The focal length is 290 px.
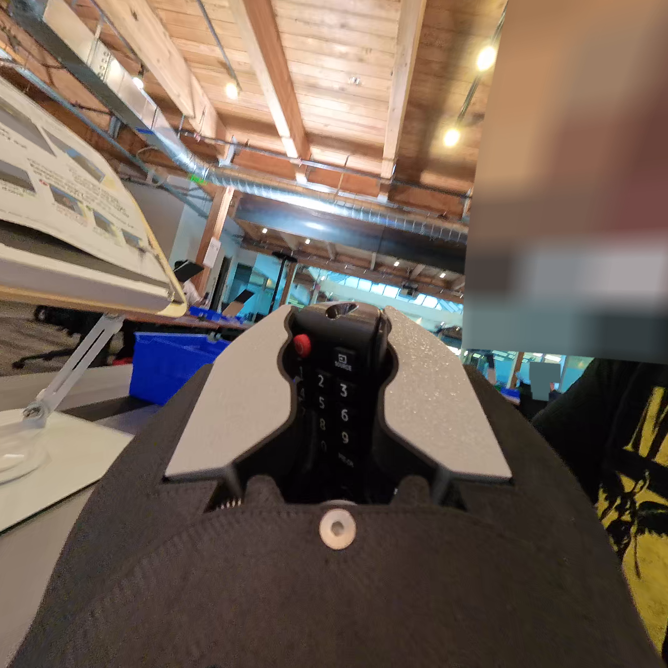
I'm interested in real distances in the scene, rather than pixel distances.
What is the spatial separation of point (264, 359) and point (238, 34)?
3.983m

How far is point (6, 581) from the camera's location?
0.170 metres

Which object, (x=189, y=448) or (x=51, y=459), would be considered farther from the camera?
(x=51, y=459)

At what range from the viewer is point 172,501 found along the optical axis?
0.058 meters

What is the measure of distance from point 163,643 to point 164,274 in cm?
41.7

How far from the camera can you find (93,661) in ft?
0.124

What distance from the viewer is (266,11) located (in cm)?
234.4

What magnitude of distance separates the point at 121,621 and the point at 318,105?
4250mm

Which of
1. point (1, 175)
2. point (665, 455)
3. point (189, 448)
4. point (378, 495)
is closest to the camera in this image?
point (189, 448)

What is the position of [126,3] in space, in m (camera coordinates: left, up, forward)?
(1.787, 2.854, 2.483)

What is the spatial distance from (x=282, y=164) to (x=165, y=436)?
512.1 cm

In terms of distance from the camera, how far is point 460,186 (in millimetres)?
3981

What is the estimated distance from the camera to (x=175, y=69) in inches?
122.82

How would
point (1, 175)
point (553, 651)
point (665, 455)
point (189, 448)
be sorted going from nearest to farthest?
point (553, 651)
point (189, 448)
point (1, 175)
point (665, 455)

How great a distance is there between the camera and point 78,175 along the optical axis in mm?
311

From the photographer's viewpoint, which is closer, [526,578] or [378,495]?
[526,578]

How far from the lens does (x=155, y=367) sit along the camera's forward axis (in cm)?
46.3

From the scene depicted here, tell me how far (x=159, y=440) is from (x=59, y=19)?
12.871ft

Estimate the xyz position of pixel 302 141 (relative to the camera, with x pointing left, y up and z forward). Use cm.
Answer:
(41.1, 256.3, 381.8)

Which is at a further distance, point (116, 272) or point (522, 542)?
point (116, 272)

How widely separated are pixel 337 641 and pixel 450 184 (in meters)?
4.806

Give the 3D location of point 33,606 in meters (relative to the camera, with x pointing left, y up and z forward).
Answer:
(0.162, -0.146, 0.161)

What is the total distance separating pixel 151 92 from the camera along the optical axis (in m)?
3.710
